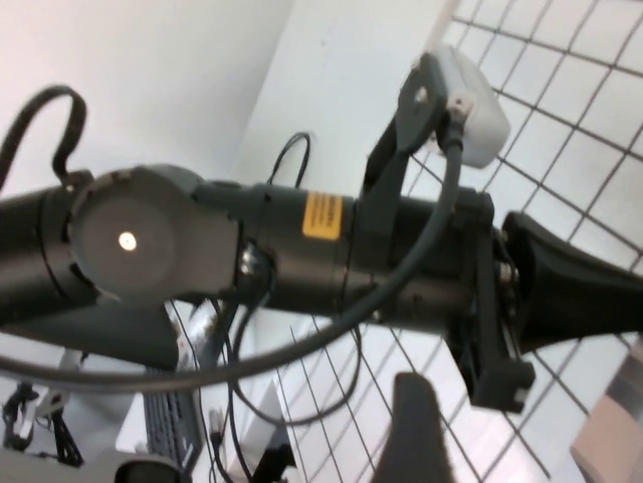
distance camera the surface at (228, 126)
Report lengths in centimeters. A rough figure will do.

Roughly 122 cm.

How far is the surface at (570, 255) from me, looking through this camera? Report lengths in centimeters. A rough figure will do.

Somewhere near 24 cm.

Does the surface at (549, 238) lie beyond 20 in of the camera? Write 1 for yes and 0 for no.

0

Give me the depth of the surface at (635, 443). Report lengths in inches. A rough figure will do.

11 in from the camera.

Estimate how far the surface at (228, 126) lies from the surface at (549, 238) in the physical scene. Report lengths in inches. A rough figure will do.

approx 41 in

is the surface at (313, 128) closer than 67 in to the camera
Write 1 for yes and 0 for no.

1

